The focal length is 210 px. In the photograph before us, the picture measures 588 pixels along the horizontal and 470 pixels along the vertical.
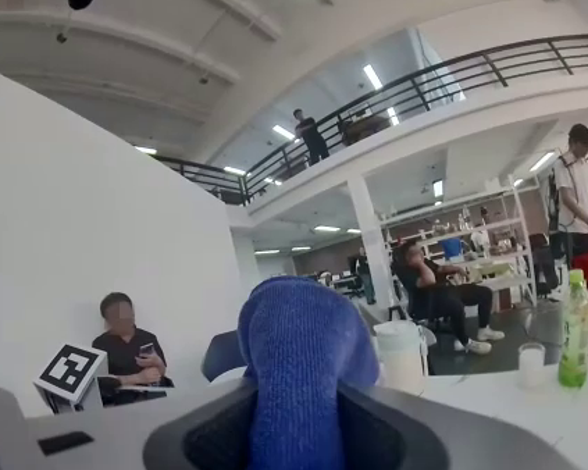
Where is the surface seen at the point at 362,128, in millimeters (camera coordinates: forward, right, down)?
(3614, 1202, -1949)

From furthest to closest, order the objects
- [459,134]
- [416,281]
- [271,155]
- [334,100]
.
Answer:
[334,100]
[271,155]
[459,134]
[416,281]

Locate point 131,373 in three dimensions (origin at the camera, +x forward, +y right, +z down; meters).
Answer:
(0.874, -0.972, 0.763)

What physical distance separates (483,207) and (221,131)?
5.995 meters

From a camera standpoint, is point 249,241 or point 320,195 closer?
point 320,195

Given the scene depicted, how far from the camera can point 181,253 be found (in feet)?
5.645

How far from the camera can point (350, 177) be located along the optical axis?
10.687 ft

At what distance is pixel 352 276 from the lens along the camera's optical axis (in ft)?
24.459

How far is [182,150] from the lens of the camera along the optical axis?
261.95 inches

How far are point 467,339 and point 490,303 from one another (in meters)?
0.481

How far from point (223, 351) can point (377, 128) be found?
13.367ft

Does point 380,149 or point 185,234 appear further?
point 380,149

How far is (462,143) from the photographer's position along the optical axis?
2593mm

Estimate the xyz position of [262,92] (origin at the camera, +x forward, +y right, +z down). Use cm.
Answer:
(461.1, -73.9, -337.1)

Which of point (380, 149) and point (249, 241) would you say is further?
point (249, 241)

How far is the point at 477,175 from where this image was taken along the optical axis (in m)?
3.902

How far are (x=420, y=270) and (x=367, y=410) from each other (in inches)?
83.54

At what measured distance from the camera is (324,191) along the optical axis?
140.17 inches

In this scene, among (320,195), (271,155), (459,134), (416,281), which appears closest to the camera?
(416,281)

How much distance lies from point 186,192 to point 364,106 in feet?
11.912

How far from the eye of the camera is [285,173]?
469.7cm

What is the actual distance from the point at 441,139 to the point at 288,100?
4.292 meters

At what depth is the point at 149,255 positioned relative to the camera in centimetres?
148.8
